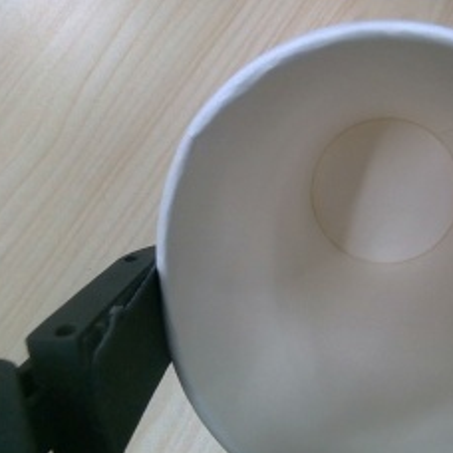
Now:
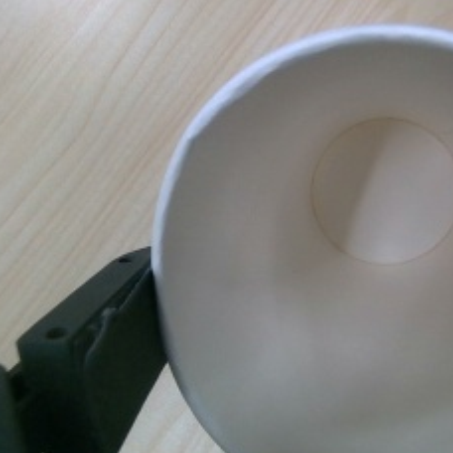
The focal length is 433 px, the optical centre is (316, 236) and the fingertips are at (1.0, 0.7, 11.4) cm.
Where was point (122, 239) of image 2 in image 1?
[96, 246]
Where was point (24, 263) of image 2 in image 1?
[0, 274]
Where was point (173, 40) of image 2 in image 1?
[142, 52]
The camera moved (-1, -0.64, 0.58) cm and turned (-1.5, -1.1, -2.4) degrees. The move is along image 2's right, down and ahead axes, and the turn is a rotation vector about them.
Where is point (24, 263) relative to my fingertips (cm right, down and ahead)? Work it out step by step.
Match in image 1: (0, 274)
Lens distortion: small
Corrected for the turn = (0, 274) rotated by (1.5, 1.1, 2.4) degrees = (12, 249)
Shift in y = 249 - 263 = -14 px
Pixels from centre = 249 - 236 = 13 px
Depth = (focal length * move down - pixels from centre * move ahead) / shift = (433 * (-0.64) - 13 * 0.58) / (-14) = (-277.12 - 7.54) / (-14) = -284.66 / (-14) = 20.3 cm
Right of the camera = (x - centre x) * depth / focal length = (24 - 316) * 20.3 / 433 = -13.7 cm
Down from the camera = (y - centre y) * depth / focal length = (263 - 236) * 20.3 / 433 = 1.3 cm
Offset = (right, down, depth) - fingertips = (-13.7, 1.3, 20.3) - (1.0, 0.7, 11.4) = (-14.7, 0.6, 8.9) cm
If I closed now, would that point be between the fingertips? no
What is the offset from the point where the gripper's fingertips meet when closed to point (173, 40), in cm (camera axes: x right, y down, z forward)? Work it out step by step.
Match in image 1: (142, 52)
Lens distortion: small
Corrected for the turn = (142, 52) rotated by (1.5, 1.1, 2.4) degrees = (158, 33)
Shift in x = 158 - 173 = -15 px
Pixels from centre = 158 - 316 = -158 px
Depth = (focal length * move right - pixels from centre * move ahead) / shift = (433 * (-1) - (-158) * 0.58) / (-15) = (-433 - (-91.64)) / (-15) = -341.36 / (-15) = 22.8 cm
Right of the camera = (x - centre x) * depth / focal length = (173 - 316) * 22.8 / 433 = -7.5 cm
Down from the camera = (y - centre y) * depth / focal length = (40 - 236) * 22.8 / 433 = -10.3 cm
Offset = (right, down, depth) - fingertips = (-7.5, -10.3, 22.8) - (1.0, 0.7, 11.4) = (-8.5, -11.0, 11.4) cm
If I closed now, would that point be between the fingertips? no
